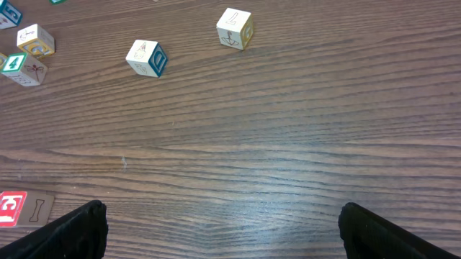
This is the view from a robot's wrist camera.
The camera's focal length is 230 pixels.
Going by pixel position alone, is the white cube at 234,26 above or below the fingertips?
In the picture, the white cube at 234,26 is above the fingertips.
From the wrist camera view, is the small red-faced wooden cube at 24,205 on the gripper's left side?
yes
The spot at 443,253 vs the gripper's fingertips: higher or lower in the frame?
The spot at 443,253 is lower in the frame.
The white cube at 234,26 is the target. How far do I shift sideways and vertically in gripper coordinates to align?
Shift 0.5 centimeters right and 6.7 centimeters up.
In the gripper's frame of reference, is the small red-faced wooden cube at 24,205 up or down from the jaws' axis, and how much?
Move the gripper 8.1 centimeters down.
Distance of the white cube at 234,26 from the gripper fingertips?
Around 21.5 centimeters to the white cube at 234,26.
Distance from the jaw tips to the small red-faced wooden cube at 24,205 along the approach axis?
Roughly 9.1 centimeters.
